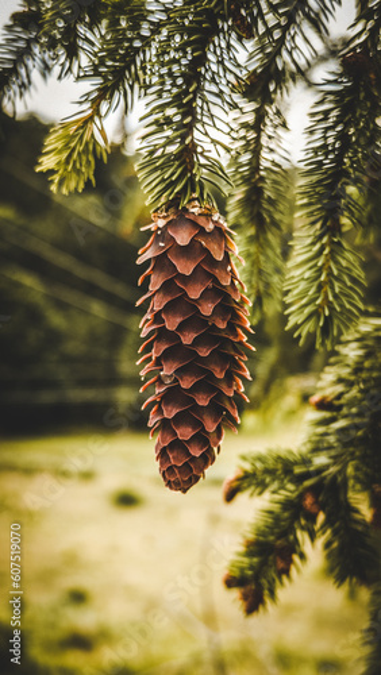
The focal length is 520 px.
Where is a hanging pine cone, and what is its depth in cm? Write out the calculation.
Position in the image: (192, 340)
Opposite edges: (184, 492), (192, 203)
Size in pixels = √((192 - 184)² + (492 - 203)²) = 289 px
Real size ≈ 12.2 cm
Distance = focal length · real size / size in pixels = 520 · 12.2 / 289 = 22.0 cm
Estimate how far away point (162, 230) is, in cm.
22.1
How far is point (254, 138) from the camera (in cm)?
25.6
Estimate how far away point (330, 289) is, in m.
0.245
